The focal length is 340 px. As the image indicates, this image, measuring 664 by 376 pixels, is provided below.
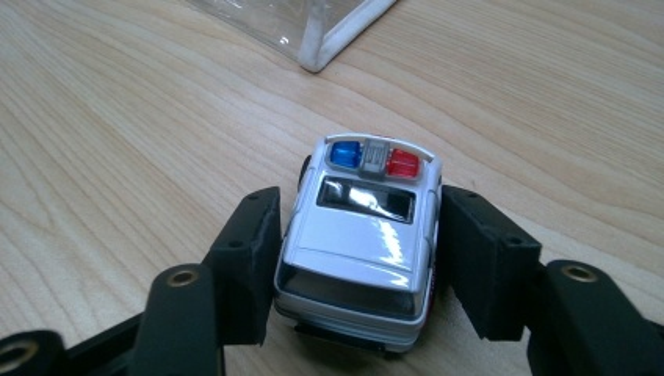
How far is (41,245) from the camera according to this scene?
11.0 centimetres

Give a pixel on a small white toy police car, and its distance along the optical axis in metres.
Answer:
(360,238), 0.073 metres

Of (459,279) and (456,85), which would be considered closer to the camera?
(459,279)

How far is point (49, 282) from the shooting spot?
0.104 meters

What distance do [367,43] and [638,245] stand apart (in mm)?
133

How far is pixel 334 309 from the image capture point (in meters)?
0.072

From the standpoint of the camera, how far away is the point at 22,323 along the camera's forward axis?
9.8 cm

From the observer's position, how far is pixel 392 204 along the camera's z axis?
0.077 meters

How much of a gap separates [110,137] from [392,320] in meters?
0.128

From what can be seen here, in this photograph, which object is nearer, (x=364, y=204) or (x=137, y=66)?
(x=364, y=204)

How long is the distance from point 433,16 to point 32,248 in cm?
19.7

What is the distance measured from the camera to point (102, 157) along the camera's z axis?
0.423 ft

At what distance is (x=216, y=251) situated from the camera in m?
0.065

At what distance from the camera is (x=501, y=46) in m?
0.163

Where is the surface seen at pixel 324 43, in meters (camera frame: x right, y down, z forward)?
(-0.003, -0.067, 0.155)

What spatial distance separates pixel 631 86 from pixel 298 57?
14.9 cm

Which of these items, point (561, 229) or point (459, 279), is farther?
point (561, 229)

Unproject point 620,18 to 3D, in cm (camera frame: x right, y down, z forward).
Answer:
(14.9, -8.8, 17.4)
